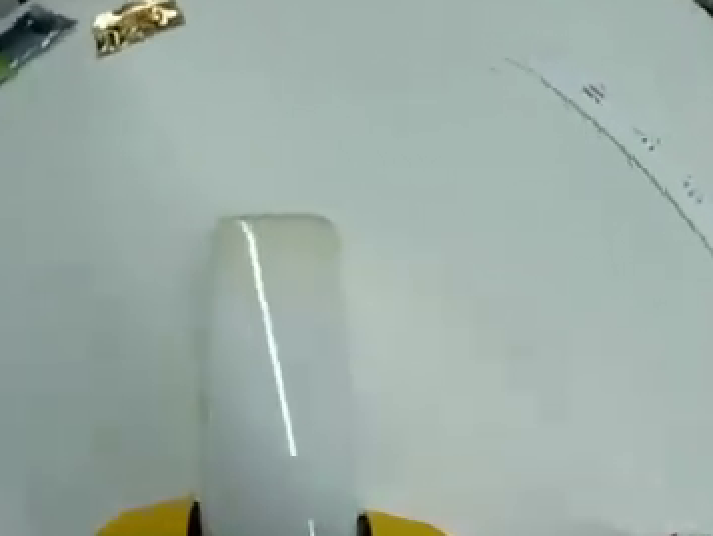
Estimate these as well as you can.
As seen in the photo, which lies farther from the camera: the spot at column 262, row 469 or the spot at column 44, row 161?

The spot at column 44, row 161

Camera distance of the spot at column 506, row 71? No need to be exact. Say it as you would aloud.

Twenty-two centimetres

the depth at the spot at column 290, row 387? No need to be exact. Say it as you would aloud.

Eleven centimetres

